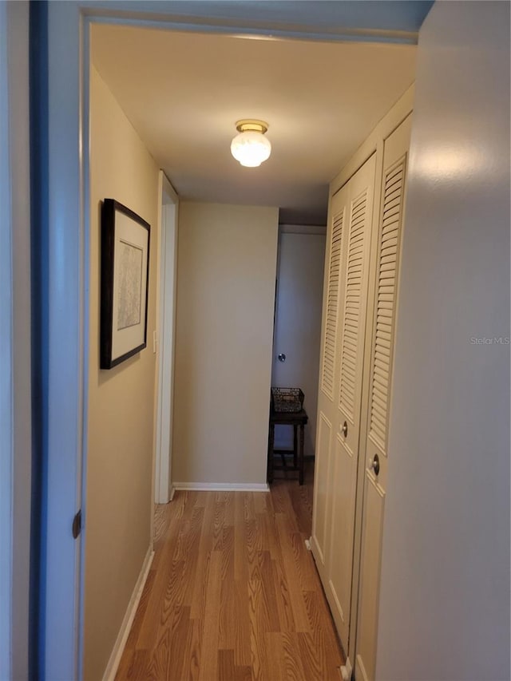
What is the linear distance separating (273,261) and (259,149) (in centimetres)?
173

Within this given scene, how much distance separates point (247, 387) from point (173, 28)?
2.73 m

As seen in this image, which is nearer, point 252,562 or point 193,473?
point 252,562

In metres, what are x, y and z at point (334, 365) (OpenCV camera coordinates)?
(0.40, 0.12, 2.30)

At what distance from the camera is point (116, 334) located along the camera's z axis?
1.61m

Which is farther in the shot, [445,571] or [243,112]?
[243,112]

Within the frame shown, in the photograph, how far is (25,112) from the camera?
86cm

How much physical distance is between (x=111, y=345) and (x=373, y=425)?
964mm

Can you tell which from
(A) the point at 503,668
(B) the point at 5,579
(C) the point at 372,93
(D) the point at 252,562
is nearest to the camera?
(A) the point at 503,668

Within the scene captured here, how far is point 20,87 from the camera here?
0.84 meters

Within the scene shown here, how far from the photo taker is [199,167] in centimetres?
231

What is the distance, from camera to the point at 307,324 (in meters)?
4.18

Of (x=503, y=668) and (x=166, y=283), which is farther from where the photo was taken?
(x=166, y=283)

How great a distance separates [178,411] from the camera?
3441mm

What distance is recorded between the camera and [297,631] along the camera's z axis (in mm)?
2100

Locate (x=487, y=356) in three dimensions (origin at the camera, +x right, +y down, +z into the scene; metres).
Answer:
(0.29, 0.02, 0.57)

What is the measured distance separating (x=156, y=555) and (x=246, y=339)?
1.56 metres

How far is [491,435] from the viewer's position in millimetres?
561

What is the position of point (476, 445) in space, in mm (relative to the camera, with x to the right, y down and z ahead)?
(286, 136, 593)

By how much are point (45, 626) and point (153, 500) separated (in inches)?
67.8

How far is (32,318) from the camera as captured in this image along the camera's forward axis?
3.01 ft

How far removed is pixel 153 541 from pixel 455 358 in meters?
2.55

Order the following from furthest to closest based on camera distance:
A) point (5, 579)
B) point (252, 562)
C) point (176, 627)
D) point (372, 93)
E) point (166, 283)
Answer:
point (166, 283) > point (252, 562) > point (176, 627) > point (372, 93) > point (5, 579)
